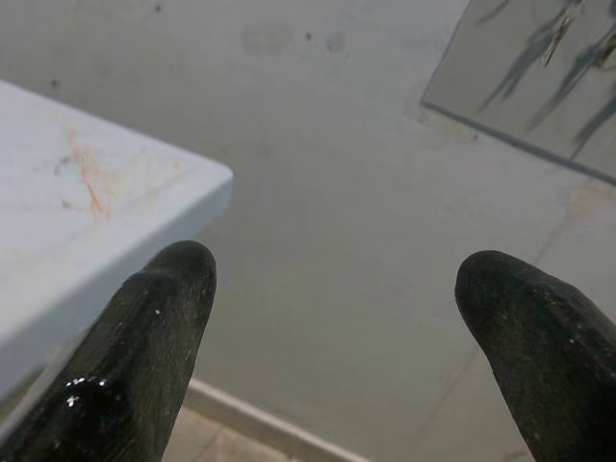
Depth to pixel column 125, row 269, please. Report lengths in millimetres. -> I'd estimate 270mm.
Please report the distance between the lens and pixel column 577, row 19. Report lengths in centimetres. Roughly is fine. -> It's roughly 46cm from the lens.
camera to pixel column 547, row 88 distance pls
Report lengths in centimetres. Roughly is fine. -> 50cm or so.
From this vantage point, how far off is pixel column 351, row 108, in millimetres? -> Depth: 568mm.
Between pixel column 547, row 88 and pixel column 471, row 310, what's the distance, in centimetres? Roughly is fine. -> About 52cm apart.
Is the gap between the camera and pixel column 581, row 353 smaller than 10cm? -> Yes
